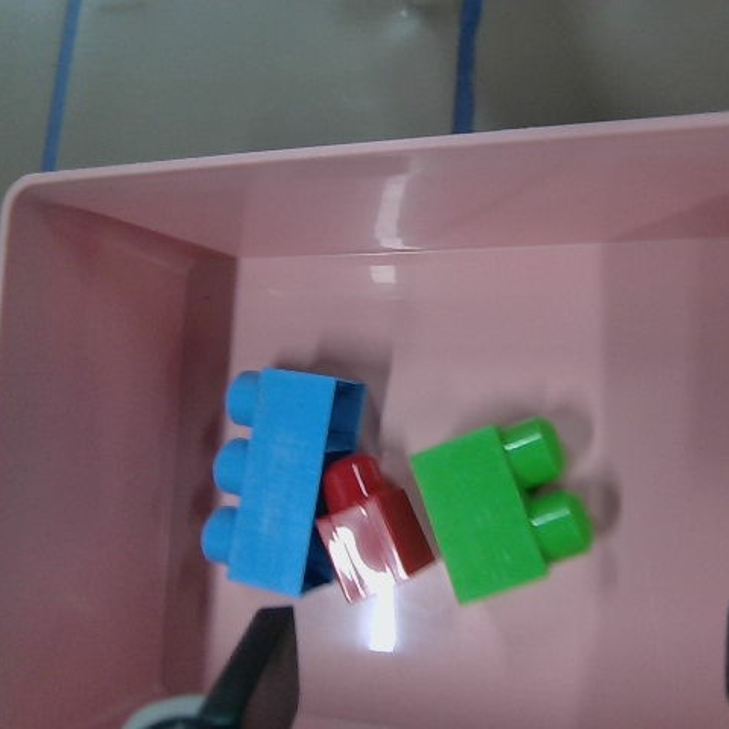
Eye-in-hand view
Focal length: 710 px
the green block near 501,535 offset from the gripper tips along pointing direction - 4.5 inches
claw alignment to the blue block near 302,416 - Left by 3.1 inches, up by 0.7 inches
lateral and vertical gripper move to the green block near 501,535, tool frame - Right by 0.2 inches, down by 0.9 inches
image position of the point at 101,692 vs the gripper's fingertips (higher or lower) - Lower
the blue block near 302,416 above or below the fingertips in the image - Above
